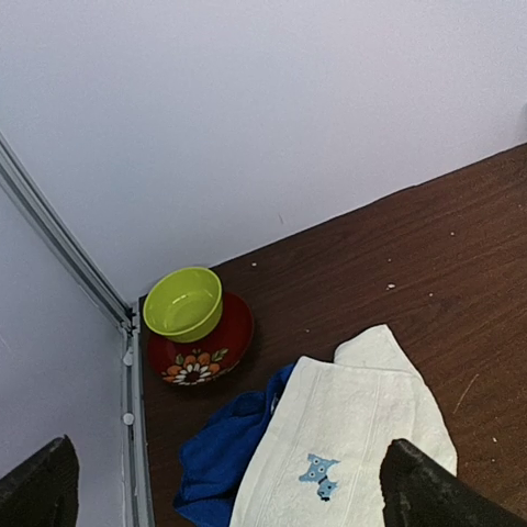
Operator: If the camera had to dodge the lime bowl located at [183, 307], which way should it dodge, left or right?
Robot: right
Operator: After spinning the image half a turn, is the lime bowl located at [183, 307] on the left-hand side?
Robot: no
